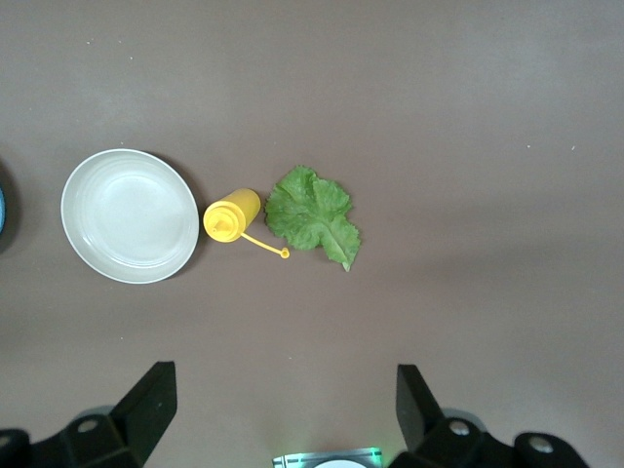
Input: How far does the point at x=320, y=253 lie from the point of view of this shot? Answer in a sentence.
Output: The photo places the point at x=320, y=253 at a depth of 0.577 m.
Input: How far is it from the point at x=97, y=296 over to the point at x=272, y=281? Answer in a sentence.
Output: The estimated distance from the point at x=272, y=281 to the point at x=97, y=296 is 0.279 m.
Input: Along the viewing direction, how far away is the point at x=97, y=296? Answer in a sentence.
Output: The scene depth at the point at x=97, y=296 is 0.594 m.
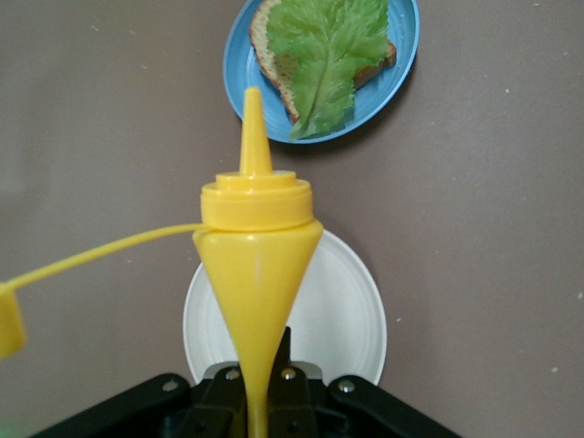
Input: How far does the point at x=90, y=264 lie from the point of view of this shot? Answer in a sentence.
Output: The photo places the point at x=90, y=264 at a depth of 0.449 m.
Input: How far is it from the point at x=147, y=342 over to the point at x=90, y=264? Answer in a sentence.
Output: The estimated distance from the point at x=90, y=264 to the point at x=147, y=342 is 0.136 m.
Input: Along the viewing direction, how far away is the point at x=64, y=130? Answer in a sentence.
Output: The scene depth at the point at x=64, y=130 is 0.517 m.
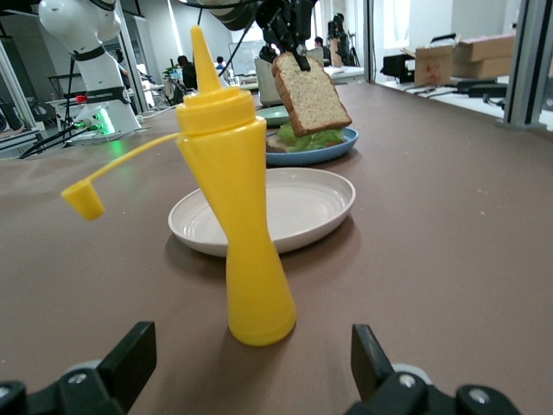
Input: How far does the point at x=521, y=377 lie from the point of view of this shot? Answer in a sentence.
Output: The photo places the point at x=521, y=377 at a depth of 0.163 m.
Input: How far is it from the point at x=526, y=54 over to the point at x=206, y=115? Answer in a sentence.
Output: The estimated distance from the point at x=206, y=115 to the point at x=526, y=54 is 0.610 m.
Input: Along the viewing direction, how far away is the point at x=526, y=54? Answer in a sentence.
Output: The scene depth at the point at x=526, y=54 is 0.528 m.
